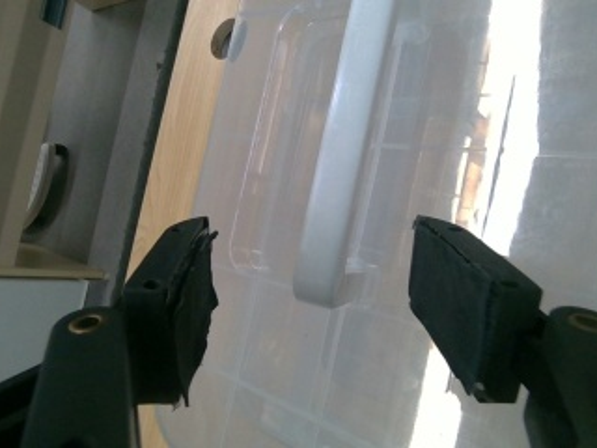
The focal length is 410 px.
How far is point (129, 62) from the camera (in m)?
1.612
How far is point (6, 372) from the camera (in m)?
1.274
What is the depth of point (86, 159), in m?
1.690
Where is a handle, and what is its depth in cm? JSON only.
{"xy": [329, 210], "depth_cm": 11.2}
